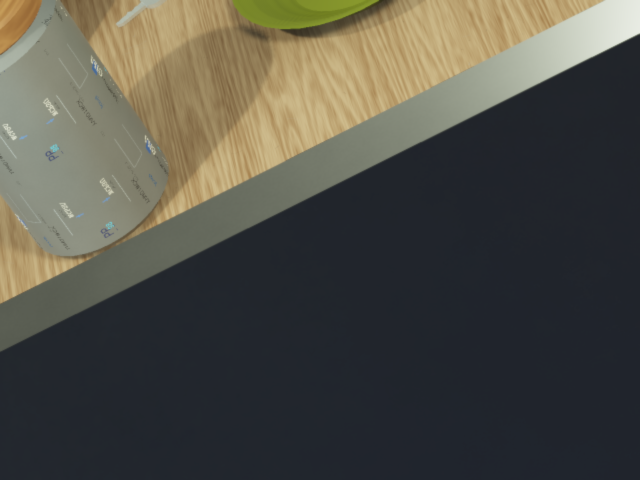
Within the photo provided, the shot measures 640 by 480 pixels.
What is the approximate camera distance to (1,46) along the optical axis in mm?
1213

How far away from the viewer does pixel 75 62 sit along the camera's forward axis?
1.244 metres

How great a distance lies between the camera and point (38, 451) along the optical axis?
2.259 feet

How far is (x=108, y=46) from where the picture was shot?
1440 millimetres

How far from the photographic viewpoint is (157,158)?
1.305 m

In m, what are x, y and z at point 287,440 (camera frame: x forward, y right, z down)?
(0.703, -0.009, 0.058)

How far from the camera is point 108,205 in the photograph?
127.9cm

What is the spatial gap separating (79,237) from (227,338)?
62.2 cm

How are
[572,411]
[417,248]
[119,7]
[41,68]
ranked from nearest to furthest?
[417,248] < [572,411] < [41,68] < [119,7]

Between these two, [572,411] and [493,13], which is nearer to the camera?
[572,411]

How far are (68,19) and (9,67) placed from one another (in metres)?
0.050

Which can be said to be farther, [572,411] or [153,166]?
[153,166]

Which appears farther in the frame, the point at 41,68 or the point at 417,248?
the point at 41,68

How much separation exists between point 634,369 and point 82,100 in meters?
0.591

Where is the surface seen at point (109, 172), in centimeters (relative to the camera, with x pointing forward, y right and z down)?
(127.1, -11.1, -3.6)

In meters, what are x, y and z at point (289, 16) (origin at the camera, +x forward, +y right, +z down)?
(1.355, -0.017, -0.125)

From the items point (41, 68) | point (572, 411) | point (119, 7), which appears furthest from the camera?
point (119, 7)

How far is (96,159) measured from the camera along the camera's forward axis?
126.4 cm

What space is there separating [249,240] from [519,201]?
75 mm

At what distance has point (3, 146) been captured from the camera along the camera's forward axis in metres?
1.246

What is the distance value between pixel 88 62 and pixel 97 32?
204 millimetres

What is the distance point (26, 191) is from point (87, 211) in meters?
0.034

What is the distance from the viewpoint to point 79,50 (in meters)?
1.250
